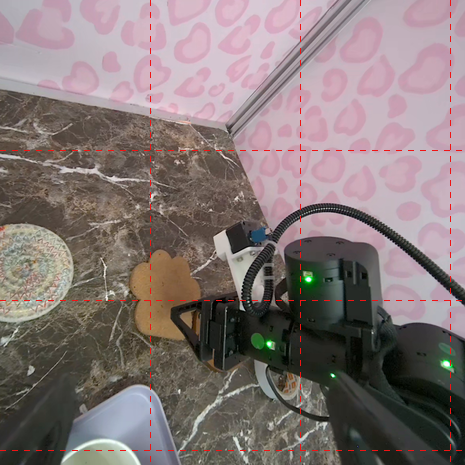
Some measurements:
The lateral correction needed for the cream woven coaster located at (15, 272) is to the left.
